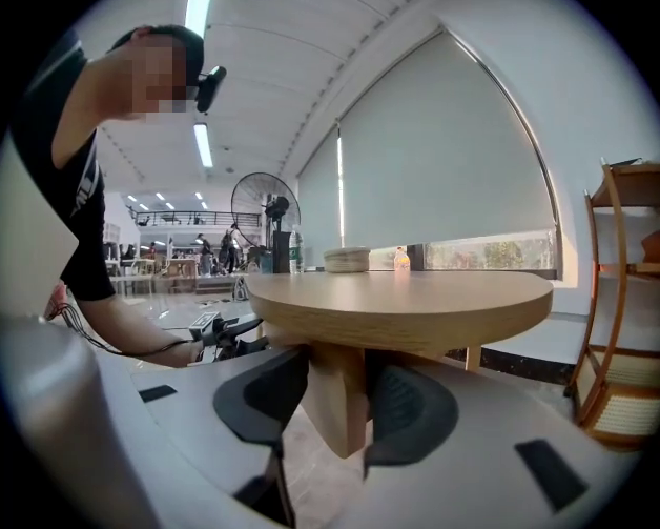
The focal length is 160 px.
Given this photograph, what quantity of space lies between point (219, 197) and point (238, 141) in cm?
253.7

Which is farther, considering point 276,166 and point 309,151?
point 276,166

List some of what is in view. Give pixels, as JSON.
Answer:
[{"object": "pale wooden block", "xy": [337, 418]}]

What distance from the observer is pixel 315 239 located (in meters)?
2.73

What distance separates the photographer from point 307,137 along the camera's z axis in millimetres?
2478

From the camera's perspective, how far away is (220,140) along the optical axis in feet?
8.04

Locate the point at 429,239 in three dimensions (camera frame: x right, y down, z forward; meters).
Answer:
(0.708, -0.181, 1.015)

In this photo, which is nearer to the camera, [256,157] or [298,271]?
[298,271]

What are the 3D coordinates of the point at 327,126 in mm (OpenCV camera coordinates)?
(-66, -2300, 2170)

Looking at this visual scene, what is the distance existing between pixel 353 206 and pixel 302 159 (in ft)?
7.40

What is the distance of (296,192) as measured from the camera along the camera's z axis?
3720mm

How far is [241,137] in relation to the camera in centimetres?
251.0

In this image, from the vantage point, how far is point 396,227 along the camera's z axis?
1.27 metres

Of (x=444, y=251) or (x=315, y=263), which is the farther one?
(x=315, y=263)

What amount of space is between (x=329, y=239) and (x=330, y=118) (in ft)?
6.49

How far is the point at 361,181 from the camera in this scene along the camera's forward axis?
164.4cm

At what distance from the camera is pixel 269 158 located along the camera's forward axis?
3342 millimetres

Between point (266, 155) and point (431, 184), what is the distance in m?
3.76
